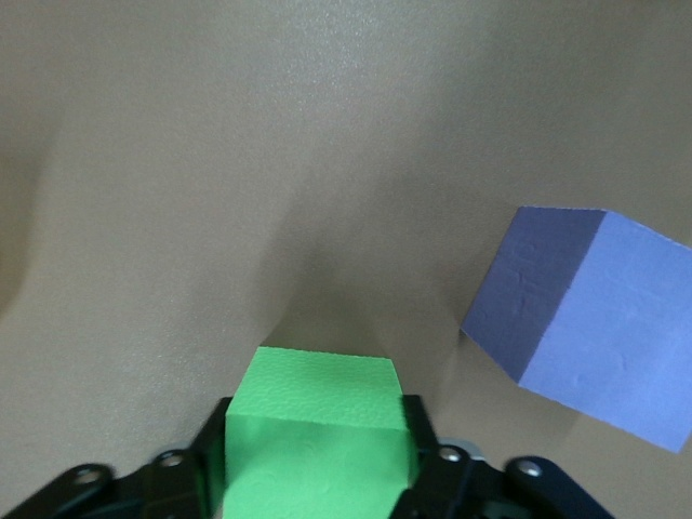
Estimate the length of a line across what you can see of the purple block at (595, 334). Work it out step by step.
Physical size: about 5.9 cm
Edge pixels: (565, 404), (642, 226)
Apparent size = sqrt((642 - 565)^2 + (404 - 226)^2) = 194 px
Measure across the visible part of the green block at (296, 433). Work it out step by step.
Physical size: about 5.5 cm
Edge pixels: (226, 432), (408, 437)
Apparent size = sqrt((408 - 226)^2 + (437 - 432)^2) = 182 px
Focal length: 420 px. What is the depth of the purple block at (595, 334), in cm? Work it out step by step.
Depth = focal length * physical size / apparent size = 420 * 5.9 / 194 = 12.8 cm
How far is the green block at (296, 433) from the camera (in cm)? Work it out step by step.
Depth = focal length * physical size / apparent size = 420 * 5.5 / 182 = 12.7 cm
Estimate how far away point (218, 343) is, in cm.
18.3
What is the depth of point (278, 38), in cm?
16.6
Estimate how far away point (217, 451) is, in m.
0.127
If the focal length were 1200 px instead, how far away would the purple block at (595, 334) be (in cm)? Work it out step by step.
Depth = focal length * physical size / apparent size = 1200 * 5.9 / 194 = 36.5 cm
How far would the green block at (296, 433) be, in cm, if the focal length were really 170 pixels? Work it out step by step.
Depth = focal length * physical size / apparent size = 170 * 5.5 / 182 = 5.1 cm
